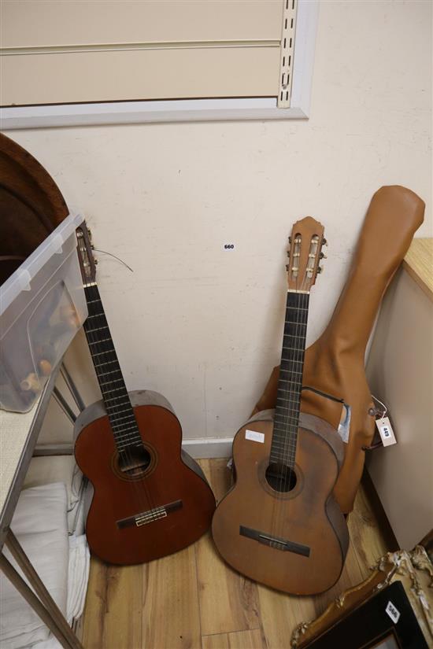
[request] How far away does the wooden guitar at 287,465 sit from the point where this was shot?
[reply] Roughly 1.221 metres.
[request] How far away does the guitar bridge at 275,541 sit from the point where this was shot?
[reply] Roughly 1.273 metres.
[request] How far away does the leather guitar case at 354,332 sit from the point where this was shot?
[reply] Roughly 1.226 metres.
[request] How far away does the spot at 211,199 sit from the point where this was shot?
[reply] Roughly 1.146 metres.
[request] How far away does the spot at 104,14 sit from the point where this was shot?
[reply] Roughly 0.935 metres.
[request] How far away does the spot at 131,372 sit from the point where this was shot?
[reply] Roughly 1.435 metres.
